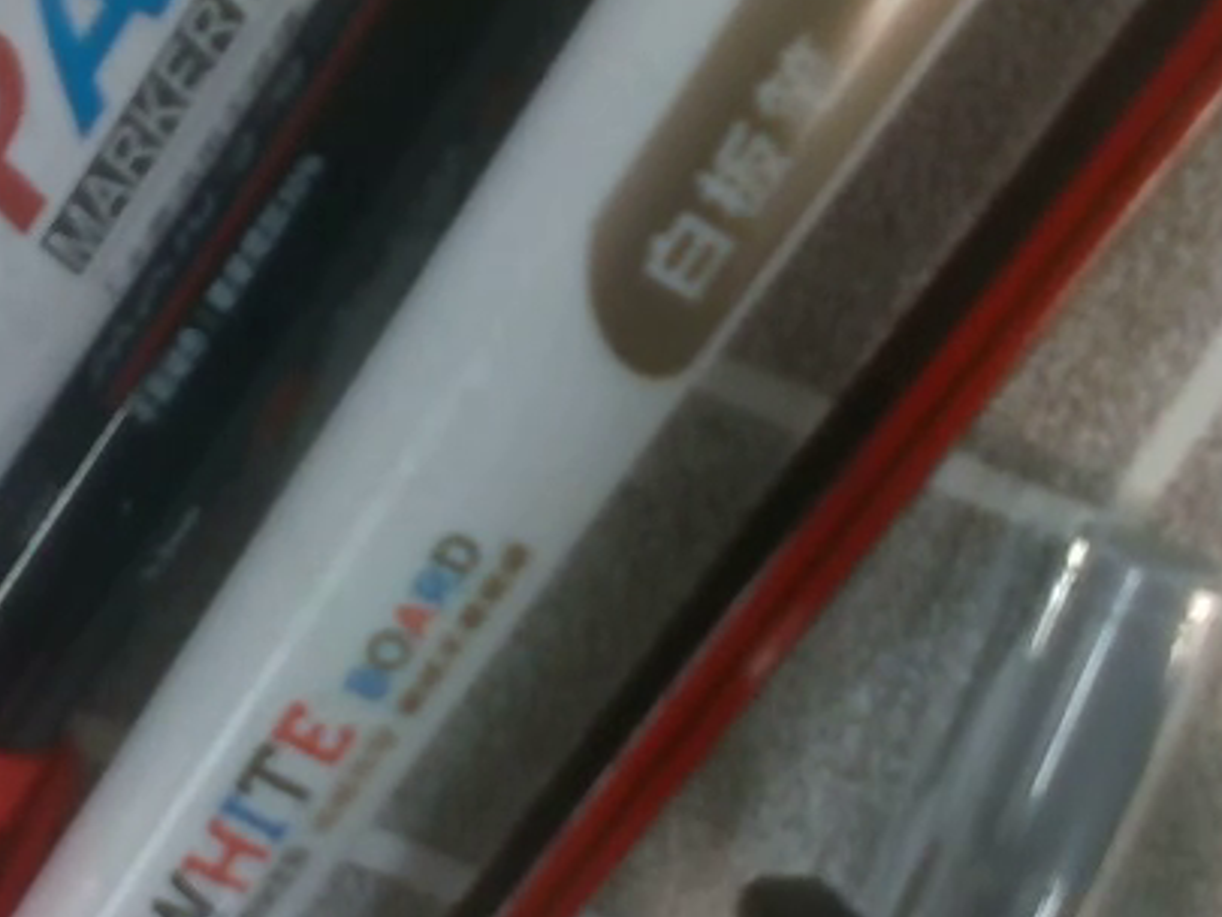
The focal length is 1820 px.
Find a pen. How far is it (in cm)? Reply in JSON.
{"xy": [589, 282], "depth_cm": 9.6}
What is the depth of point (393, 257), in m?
0.105
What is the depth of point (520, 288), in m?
0.096
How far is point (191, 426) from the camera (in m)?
0.107
